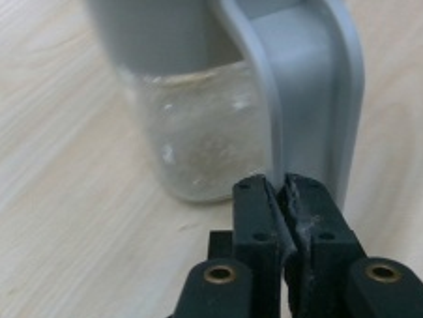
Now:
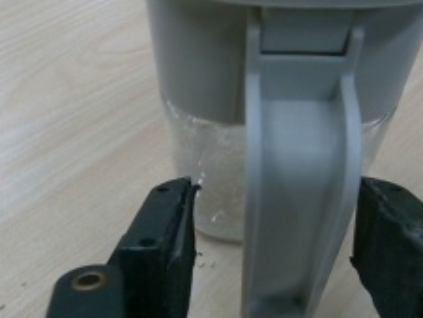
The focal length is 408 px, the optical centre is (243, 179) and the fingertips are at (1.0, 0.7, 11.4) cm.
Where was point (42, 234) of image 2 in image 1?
[16, 240]
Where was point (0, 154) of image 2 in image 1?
out of view
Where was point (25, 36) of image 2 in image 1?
out of view
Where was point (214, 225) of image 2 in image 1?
[195, 188]
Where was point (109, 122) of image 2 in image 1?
[57, 116]
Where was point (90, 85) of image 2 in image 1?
[28, 85]
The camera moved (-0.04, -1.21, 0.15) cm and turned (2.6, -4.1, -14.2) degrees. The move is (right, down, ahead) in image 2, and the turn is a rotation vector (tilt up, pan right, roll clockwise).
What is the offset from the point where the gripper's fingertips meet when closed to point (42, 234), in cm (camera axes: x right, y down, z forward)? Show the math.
Same point in image 1: (16, 240)
Lens distortion: small
Without the rotation = (16, 240) rotated by (-2.6, 4.1, 14.2) degrees = (42, 204)
Parallax in y = 204 - 234 = -30 px
Pixels from centre = 204 - 179 = 25 px
Depth = (focal length * move down - pixels from centre * move ahead) / parallax = (408 * (-1.21) - 25 * 0.15) / (-30) = (-493.68 - 3.75) / (-30) = -497.43 / (-30) = 16.6 cm
Right of the camera = (x - centre x) * depth / focal length = (42 - 243) * 16.6 / 408 = -8.2 cm
Down from the camera = (y - centre y) * depth / focal length = (234 - 179) * 16.6 / 408 = 2.2 cm
Offset = (right, down, depth) - fingertips = (-8.2, 2.2, 16.6) - (1.0, 0.7, 11.4) = (-9.2, 1.5, 5.2) cm
Between the fingers? no
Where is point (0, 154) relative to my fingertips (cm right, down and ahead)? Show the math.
Same point in image 1: out of view, so can't triangulate
Estimated depth ≈ 18.8 cm
Right of the camera = (x - centre x) * depth / focal length = (0 - 243) * 18.8 / 408 = -11.2 cm
Down from the camera = (y - centre y) * depth / focal length = (154 - 179) * 18.8 / 408 = -1.2 cm
Offset = (right, down, depth) - fingertips = (-11.2, -1.2, 18.8) - (1.0, 0.7, 11.4) = (-12.2, -1.9, 7.4) cm
Between the fingers? no
